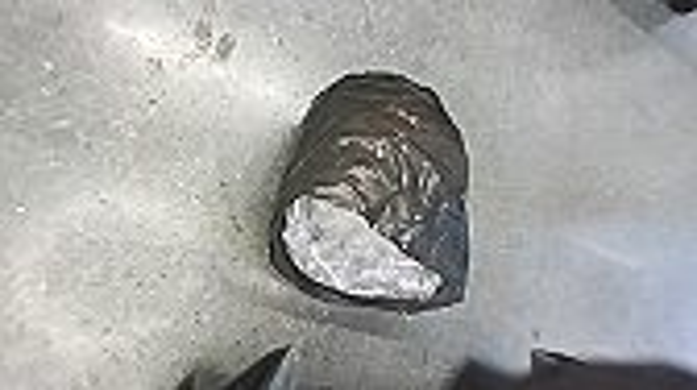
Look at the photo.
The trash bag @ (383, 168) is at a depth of 0.440 metres.
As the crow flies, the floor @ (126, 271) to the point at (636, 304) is 1.235 metres.
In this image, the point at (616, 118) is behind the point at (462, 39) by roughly 0.233 metres.
